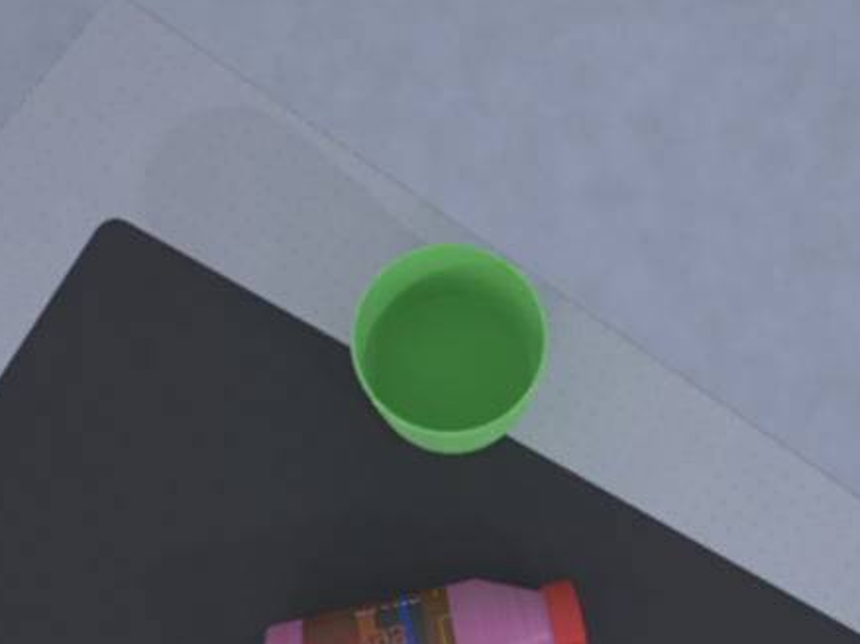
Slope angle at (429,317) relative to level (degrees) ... 0
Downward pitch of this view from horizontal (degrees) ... 77
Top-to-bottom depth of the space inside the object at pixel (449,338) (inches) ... 3
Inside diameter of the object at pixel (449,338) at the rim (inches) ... 3
